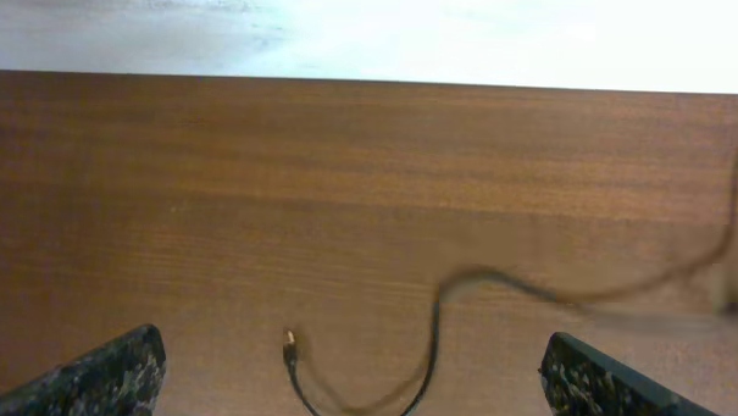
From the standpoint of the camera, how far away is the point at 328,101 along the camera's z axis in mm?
472

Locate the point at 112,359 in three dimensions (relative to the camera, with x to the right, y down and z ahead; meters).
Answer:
(-0.049, 0.029, 0.073)

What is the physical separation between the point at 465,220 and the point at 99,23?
440 mm

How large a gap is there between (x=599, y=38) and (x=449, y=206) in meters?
0.213

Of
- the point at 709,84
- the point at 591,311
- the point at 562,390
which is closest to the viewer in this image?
the point at 562,390

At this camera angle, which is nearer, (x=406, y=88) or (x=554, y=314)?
(x=554, y=314)

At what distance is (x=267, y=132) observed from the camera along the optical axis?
1.533ft

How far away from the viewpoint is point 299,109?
47.2cm

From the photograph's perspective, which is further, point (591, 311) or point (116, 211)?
point (116, 211)

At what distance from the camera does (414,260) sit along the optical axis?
1.377 feet

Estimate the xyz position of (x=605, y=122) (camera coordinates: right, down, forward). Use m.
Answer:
(0.264, -0.095, 0.444)

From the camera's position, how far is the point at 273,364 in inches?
15.85

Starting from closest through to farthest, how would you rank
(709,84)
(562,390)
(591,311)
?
(562,390), (591,311), (709,84)

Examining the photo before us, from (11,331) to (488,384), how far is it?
51.8cm

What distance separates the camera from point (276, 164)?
45.7cm

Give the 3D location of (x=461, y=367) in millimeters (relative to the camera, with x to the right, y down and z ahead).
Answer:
(91, 158, 391)

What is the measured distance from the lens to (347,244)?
428mm

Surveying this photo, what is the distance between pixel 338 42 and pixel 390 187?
0.533 feet

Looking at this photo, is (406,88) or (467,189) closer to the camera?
(467,189)

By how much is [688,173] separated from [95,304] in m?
0.660

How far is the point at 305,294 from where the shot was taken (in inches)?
16.45

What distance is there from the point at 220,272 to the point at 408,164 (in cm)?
24.0

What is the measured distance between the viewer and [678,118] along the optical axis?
439mm
